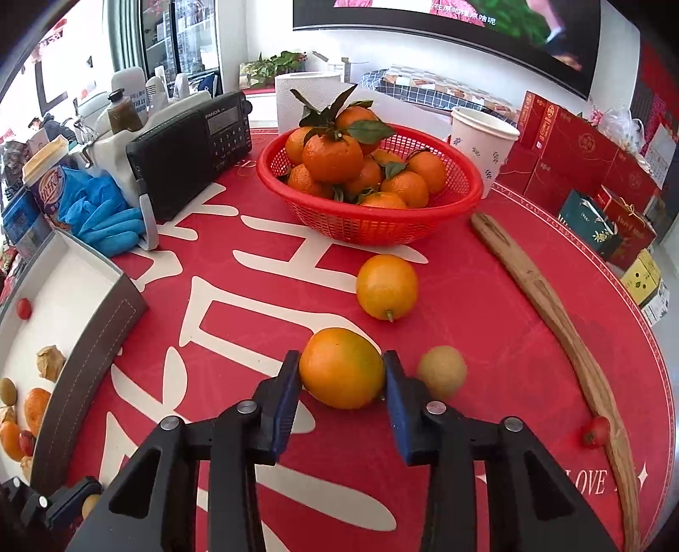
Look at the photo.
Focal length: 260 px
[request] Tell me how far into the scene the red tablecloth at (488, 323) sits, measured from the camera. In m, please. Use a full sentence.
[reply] From where the picture was taken, the red tablecloth at (488, 323) is about 0.146 m away.
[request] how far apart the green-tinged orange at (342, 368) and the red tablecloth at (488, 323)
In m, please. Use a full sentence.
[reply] distance from the green-tinged orange at (342, 368) to the red tablecloth at (488, 323) is roughly 0.105 m
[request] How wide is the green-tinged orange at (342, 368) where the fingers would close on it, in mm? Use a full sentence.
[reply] In reality, the green-tinged orange at (342, 368) is 37 mm wide.
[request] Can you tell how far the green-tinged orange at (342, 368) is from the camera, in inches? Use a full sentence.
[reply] Along the camera's viewing axis, the green-tinged orange at (342, 368) is 3.8 in out.
